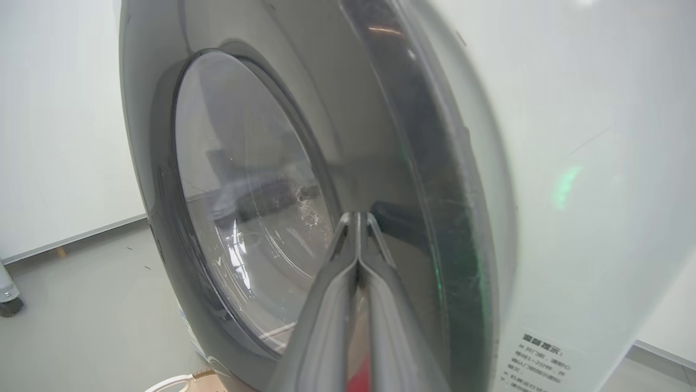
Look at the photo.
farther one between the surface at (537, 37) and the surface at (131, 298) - the surface at (131, 298)
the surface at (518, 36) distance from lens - 13 centimetres
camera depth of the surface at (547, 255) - 15 centimetres
